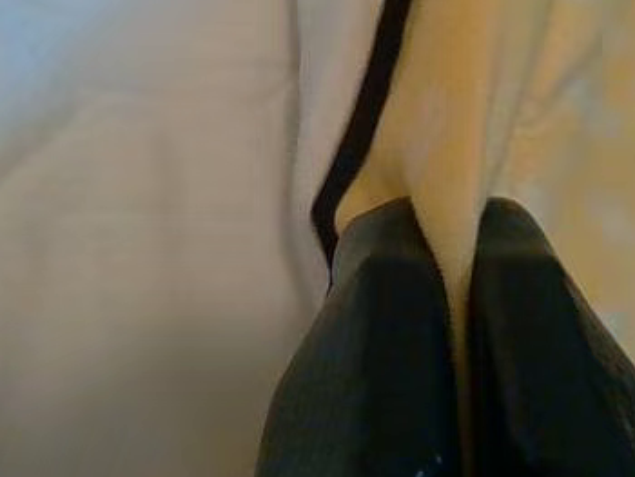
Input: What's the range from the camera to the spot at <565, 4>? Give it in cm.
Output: The depth is 11.7 cm.
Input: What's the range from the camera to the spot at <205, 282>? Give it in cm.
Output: The depth is 14.6 cm.
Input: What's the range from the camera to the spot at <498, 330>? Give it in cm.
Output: The depth is 6.7 cm.
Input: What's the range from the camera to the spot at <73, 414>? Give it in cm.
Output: The depth is 13.2 cm.
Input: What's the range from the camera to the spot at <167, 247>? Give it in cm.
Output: The depth is 14.6 cm.
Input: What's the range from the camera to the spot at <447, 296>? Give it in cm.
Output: The depth is 7.4 cm.
